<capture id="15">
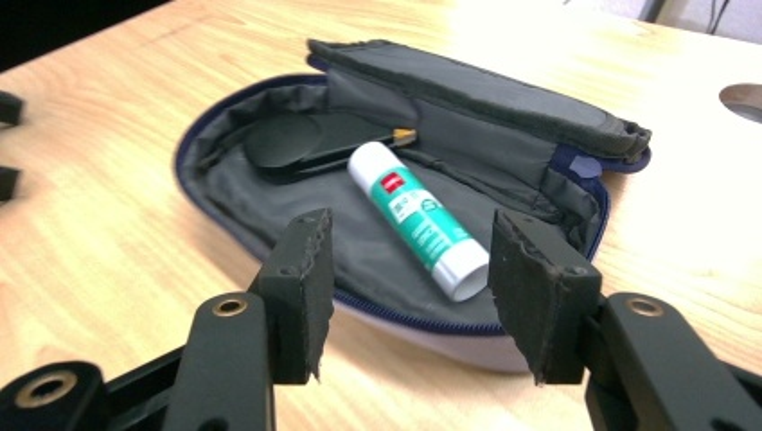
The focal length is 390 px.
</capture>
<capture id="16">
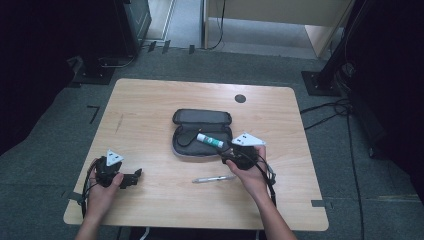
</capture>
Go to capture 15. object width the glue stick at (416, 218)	2.5 centimeters.
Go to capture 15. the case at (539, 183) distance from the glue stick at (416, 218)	7.2 centimeters.
